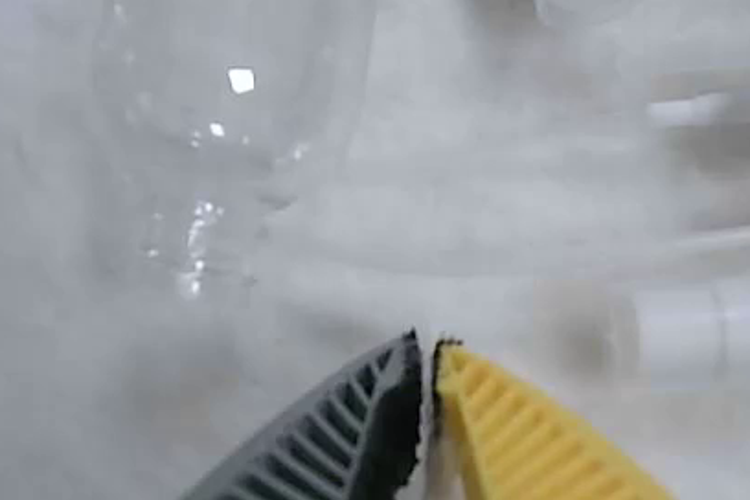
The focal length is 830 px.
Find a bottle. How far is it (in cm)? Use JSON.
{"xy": [236, 32], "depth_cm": 15.4}
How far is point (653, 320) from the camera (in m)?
0.127
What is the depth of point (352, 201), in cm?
14.8
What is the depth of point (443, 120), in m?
0.149
